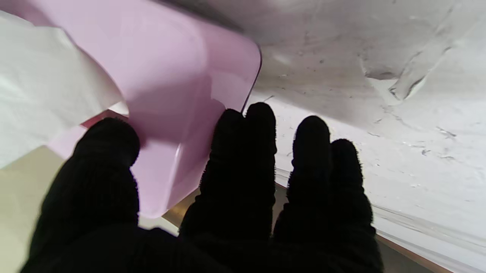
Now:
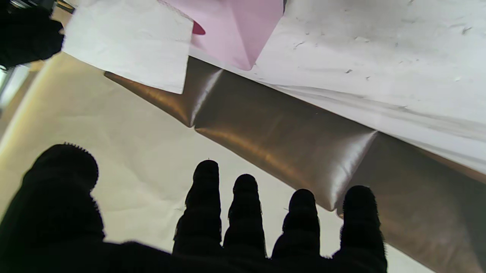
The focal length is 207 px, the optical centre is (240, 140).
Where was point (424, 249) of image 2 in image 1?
out of view
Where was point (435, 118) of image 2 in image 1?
[390, 212]
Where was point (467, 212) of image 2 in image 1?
out of view
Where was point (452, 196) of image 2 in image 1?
out of view
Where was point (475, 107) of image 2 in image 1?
[427, 210]
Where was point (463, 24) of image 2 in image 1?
[424, 147]
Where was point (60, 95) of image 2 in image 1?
out of view
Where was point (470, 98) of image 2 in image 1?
[424, 202]
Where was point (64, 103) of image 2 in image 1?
out of view
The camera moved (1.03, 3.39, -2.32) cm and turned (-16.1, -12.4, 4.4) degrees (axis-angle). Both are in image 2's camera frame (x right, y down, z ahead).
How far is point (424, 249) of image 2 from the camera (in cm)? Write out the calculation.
Same point in image 1: out of view, so can't triangulate
Estimated depth ≈ 35.9 cm
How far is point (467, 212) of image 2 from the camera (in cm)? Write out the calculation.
Same point in image 1: out of view, so can't triangulate
Estimated depth ≈ 35.4 cm
